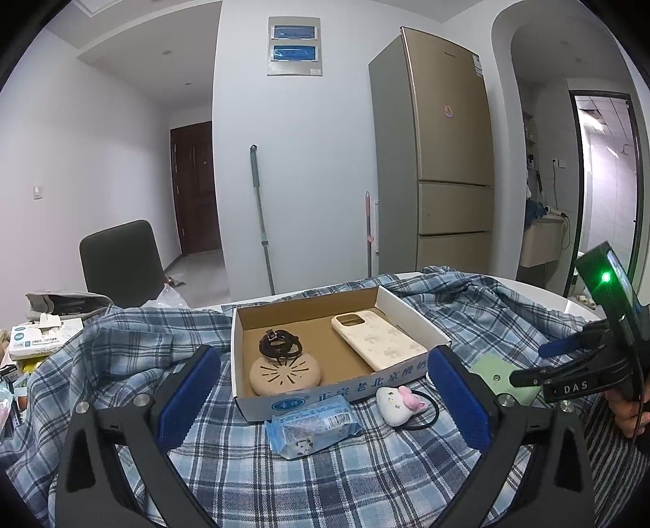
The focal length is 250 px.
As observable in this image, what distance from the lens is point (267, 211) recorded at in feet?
4.425

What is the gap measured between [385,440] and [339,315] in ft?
0.675

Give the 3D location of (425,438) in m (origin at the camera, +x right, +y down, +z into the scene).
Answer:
(0.092, 0.150, 0.178)

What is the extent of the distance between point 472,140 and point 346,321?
1.176 meters

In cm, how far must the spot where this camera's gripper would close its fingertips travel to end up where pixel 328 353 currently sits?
19.5

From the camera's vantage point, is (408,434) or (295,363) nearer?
(408,434)

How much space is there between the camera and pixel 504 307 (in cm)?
32.5

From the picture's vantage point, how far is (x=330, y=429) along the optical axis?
0.179 m

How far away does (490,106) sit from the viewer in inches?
42.48

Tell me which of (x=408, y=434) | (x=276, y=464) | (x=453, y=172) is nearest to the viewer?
(x=276, y=464)

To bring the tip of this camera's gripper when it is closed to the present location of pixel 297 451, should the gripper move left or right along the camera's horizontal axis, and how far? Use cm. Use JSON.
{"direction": "left", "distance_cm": 2.3}

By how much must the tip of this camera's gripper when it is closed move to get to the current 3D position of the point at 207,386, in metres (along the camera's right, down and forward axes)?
(-0.048, 0.011, -0.044)

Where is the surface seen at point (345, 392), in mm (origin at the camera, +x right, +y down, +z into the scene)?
(20, 115, 223)

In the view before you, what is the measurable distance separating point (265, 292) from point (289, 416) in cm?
135.0

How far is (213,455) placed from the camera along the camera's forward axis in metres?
0.167

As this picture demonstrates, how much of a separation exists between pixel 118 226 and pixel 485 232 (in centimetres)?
173.0

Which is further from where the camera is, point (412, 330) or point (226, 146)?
point (226, 146)

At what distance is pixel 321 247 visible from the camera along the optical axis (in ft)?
4.883

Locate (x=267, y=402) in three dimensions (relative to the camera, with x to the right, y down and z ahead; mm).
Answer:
(-52, 116, 200)

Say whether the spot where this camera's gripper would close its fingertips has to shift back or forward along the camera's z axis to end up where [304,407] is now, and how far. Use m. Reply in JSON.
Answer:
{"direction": "forward", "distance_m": 0.076}

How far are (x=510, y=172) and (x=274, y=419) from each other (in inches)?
67.89

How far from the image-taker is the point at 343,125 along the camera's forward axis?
1.276 meters

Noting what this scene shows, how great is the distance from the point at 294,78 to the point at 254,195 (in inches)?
29.85

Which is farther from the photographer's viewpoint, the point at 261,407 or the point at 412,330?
the point at 412,330

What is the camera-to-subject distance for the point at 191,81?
202.0cm

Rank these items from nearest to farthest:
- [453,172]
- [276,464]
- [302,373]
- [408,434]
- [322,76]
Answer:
[276,464] < [408,434] < [302,373] < [453,172] < [322,76]

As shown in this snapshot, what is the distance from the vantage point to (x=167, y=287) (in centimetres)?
41.4
